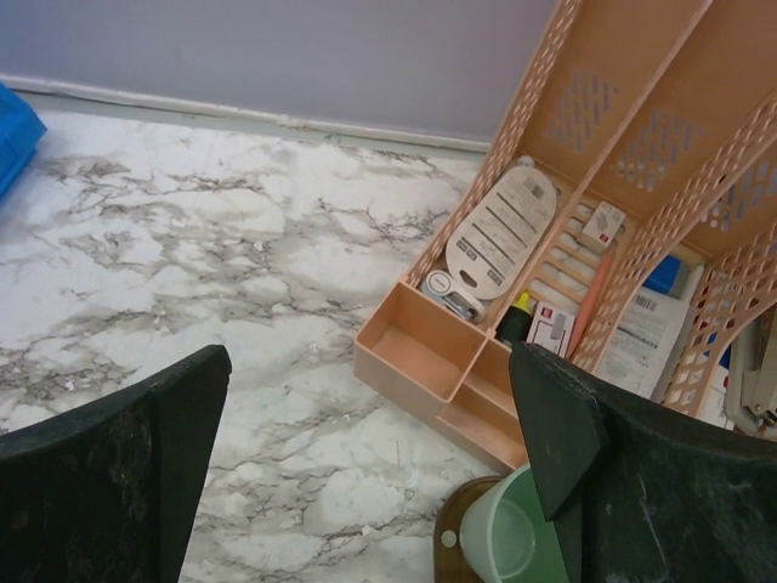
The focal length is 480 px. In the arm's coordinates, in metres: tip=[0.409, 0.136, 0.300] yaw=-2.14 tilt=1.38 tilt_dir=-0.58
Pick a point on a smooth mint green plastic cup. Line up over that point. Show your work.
Smooth mint green plastic cup: at (508, 541)
Going straight down, the gripper lands at: (353, 478)
Offset right in the image ≈ 0.117 m
Offset up in the image ≈ -0.049 m
Image right, in the arm's axes = (cos(yaw), sin(yaw)) = (cos(-2.14), sin(-2.14)) = (-0.539, -0.842)
Image up, in the arm's axes = (-sin(yaw), cos(yaw)) = (0.842, -0.539)
Move = offset right × image right + offset up × image up = 0.117 × (-0.539, -0.842) + (-0.049) × (0.842, -0.539) = (-0.104, -0.072) m
Target = tip + move = (0.409, 0.136) + (-0.104, -0.072) = (0.305, 0.064) m
Distance to move = √((-0.104)² + (-0.072)²) = 0.126 m
Lined up before moving (within 0.02 m)? 0.126 ≥ 0.02, so no
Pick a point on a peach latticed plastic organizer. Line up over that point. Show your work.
Peach latticed plastic organizer: at (633, 66)
Going straight down, the gripper lands at: (353, 478)
Offset right in the image ≈ 0.227 m
Offset up in the image ≈ 0.304 m
Image right, in the arm's axes = (cos(yaw), sin(yaw)) = (cos(-2.14), sin(-2.14)) = (-0.539, -0.842)
Image up, in the arm's axes = (-sin(yaw), cos(yaw)) = (0.842, -0.539)
Move = offset right × image right + offset up × image up = 0.227 × (-0.539, -0.842) + 0.304 × (0.842, -0.539) = (0.134, -0.355) m
Target = tip + move = (0.409, 0.136) + (0.134, -0.355) = (0.543, -0.219) m
Distance to move = √(0.134² + (-0.355)²) = 0.379 m
Lined up before moving (within 0.02 m)? 0.379 ≥ 0.02, so no
